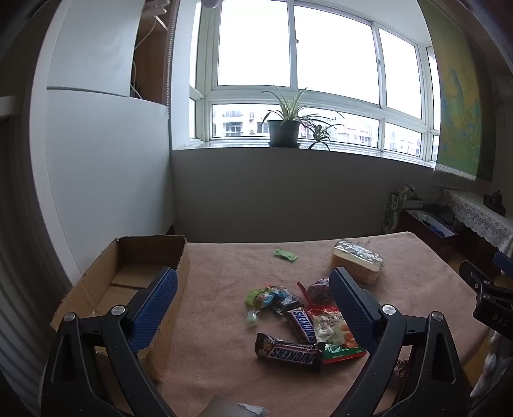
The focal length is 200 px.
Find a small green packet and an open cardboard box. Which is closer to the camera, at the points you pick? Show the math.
Small green packet: at (285, 255), depth ~ 41.1 cm
Open cardboard box: at (128, 272), depth ~ 33.0 cm
Compare the depths: 33.0 < 41.1
Closer: open cardboard box
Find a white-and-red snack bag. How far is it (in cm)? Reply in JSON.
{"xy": [335, 333], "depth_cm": 20.9}
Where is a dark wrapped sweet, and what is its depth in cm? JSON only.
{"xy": [319, 290], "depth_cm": 28.2}
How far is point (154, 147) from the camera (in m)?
0.63
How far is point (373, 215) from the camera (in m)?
0.94
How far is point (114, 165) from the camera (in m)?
0.41
